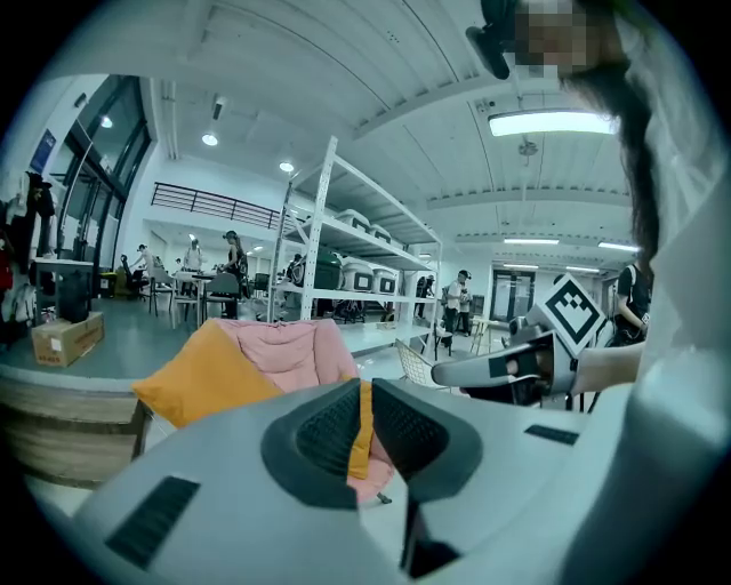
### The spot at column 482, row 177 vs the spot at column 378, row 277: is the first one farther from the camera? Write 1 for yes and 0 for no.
1

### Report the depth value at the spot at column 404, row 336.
1.64 m.

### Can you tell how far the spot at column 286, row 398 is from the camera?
0.07 m.

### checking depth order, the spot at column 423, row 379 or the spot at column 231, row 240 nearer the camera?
The spot at column 423, row 379.

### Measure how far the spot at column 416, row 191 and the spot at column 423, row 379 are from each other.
2.80 m.

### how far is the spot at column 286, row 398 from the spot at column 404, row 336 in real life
1.67 m.

